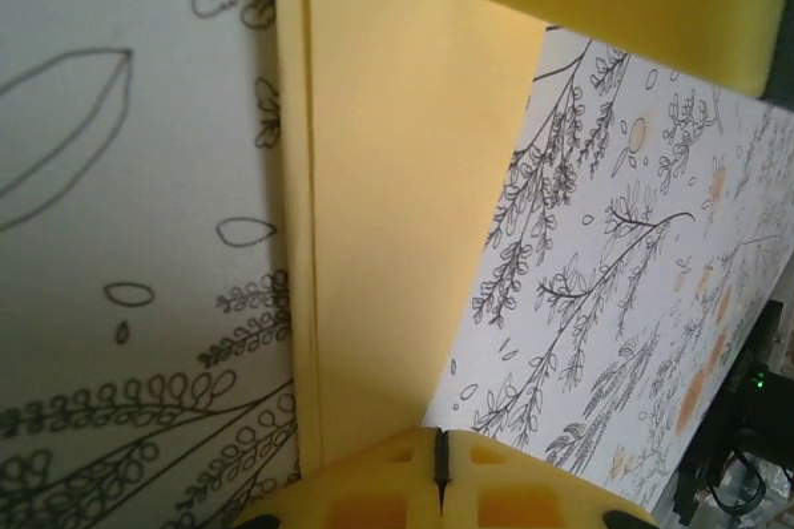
Prompt: Sideways move to line up with the paper at pixel (399, 214), please. I need it in millimetres.
Response: 6 to the left

Prompt: How much distance separates the camera from the paper at pixel (399, 214) (millimetres)?
Response: 72

Prompt: Estimate the vertical offset, in the gripper frame, from the end-effector axis to the paper at pixel (399, 214). I need it in millimetres.
Response: 47 up

